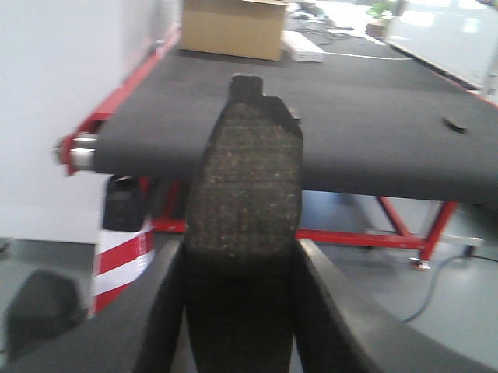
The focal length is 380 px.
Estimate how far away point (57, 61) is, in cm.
122.0
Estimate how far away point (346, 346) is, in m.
0.07
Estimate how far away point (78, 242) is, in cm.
158.7
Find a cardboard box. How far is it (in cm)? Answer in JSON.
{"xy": [234, 27], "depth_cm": 167.0}
